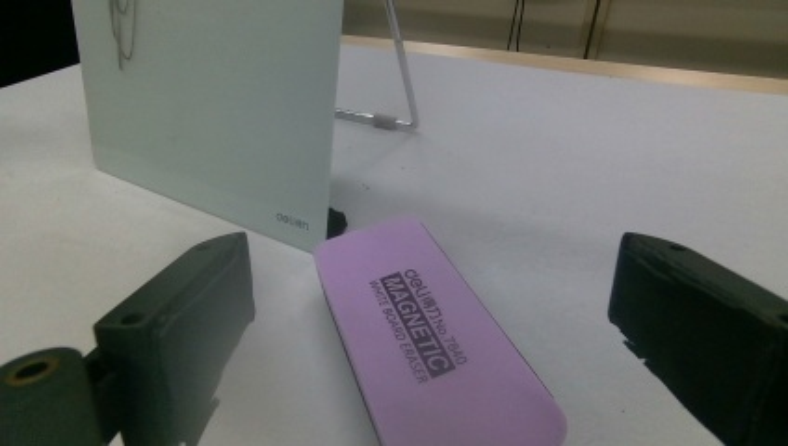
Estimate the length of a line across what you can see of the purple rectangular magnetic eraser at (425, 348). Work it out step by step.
Actual size ≈ 5.0 cm
Edge pixels: (357, 374), (494, 323)
Size in the image = √((494 − 357)² + (374 − 323)²) = 146 px
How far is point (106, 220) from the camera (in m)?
0.248
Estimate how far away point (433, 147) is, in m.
0.288
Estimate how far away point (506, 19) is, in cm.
126.0
